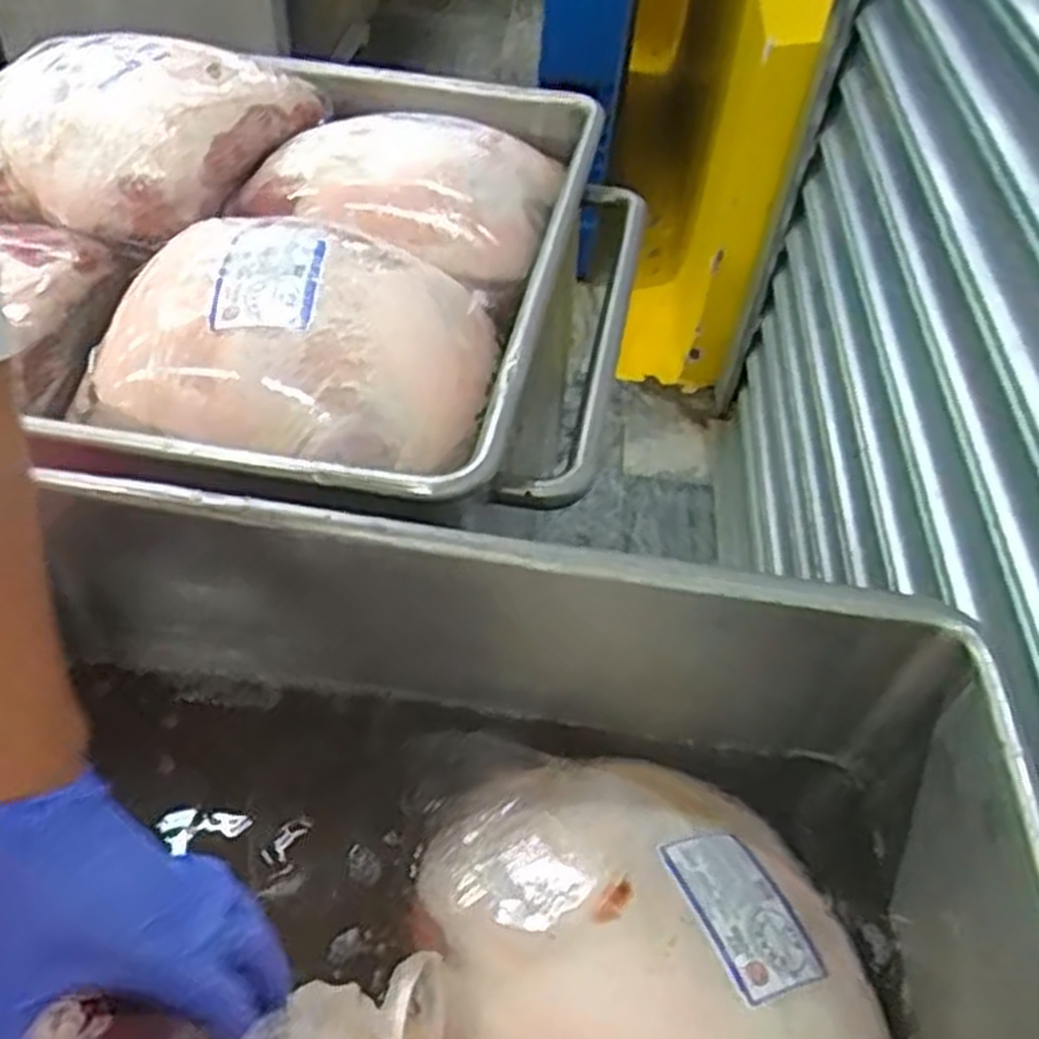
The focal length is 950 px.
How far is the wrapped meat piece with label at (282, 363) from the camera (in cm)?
76.8
